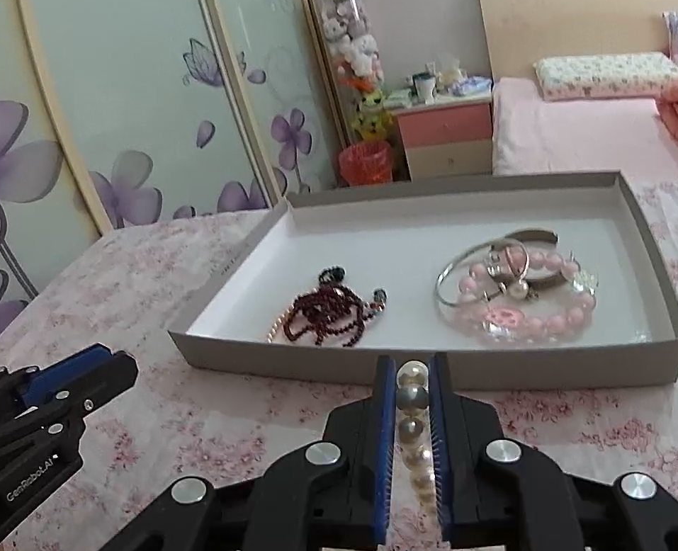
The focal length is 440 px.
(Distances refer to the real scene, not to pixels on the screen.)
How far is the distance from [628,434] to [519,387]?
0.209 feet

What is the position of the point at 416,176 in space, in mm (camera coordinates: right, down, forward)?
(374, -482, 2071)

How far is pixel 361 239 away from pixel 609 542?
351 millimetres

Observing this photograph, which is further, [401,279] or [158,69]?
[158,69]

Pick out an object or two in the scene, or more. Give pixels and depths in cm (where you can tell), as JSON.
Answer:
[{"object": "pearl bracelet", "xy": [415, 440]}, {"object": "grey tray", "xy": [618, 282], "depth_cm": 24.8}]

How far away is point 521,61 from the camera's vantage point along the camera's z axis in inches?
71.00

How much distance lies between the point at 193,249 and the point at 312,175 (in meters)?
1.667

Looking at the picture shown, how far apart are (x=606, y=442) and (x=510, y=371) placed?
62mm

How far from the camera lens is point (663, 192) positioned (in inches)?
12.40

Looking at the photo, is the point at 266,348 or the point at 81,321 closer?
the point at 266,348

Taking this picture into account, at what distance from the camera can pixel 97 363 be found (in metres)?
0.208

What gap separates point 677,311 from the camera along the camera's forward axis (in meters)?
0.177

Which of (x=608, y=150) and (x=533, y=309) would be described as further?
(x=608, y=150)

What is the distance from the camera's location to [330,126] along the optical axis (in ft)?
7.555

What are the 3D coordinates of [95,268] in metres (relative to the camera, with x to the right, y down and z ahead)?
(-0.354, -0.006, 0.561)

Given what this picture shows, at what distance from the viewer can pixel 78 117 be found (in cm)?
95.9

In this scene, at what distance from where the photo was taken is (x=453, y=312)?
0.280 metres

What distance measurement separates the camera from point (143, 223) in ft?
3.928
